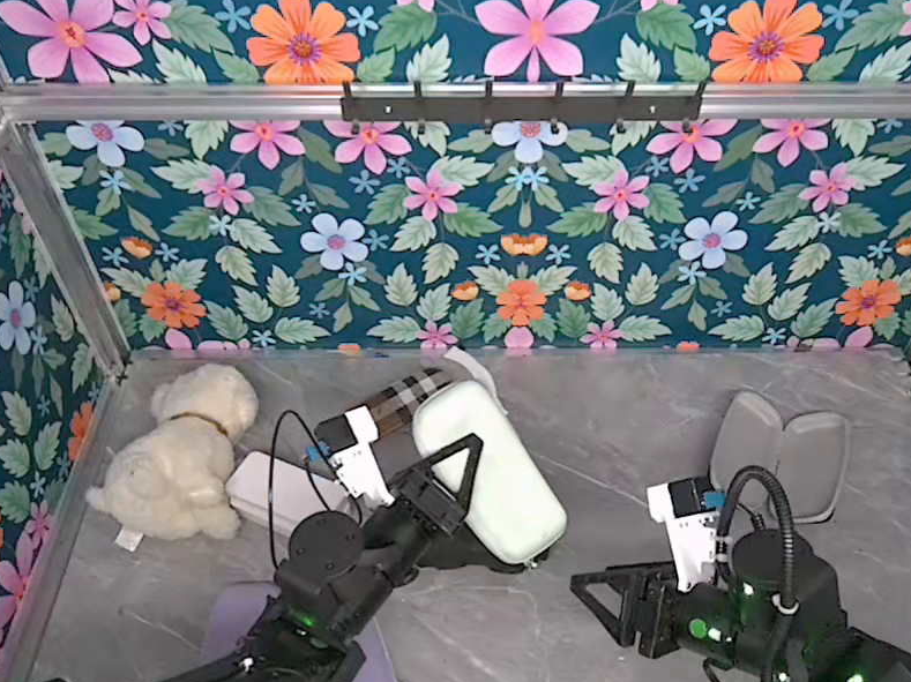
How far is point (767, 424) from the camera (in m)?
1.14
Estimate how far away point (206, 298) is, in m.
1.19
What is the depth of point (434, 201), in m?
1.07
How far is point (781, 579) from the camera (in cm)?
56.6
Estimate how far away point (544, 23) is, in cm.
89.5
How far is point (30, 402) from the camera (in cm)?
106.4
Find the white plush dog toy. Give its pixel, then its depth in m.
(166, 477), 0.981 m
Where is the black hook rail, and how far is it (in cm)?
(560, 109), 94.3 cm
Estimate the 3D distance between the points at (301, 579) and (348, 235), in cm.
61.5
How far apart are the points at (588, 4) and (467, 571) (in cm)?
63.3
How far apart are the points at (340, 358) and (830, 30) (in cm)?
74.6
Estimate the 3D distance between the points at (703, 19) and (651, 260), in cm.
32.0
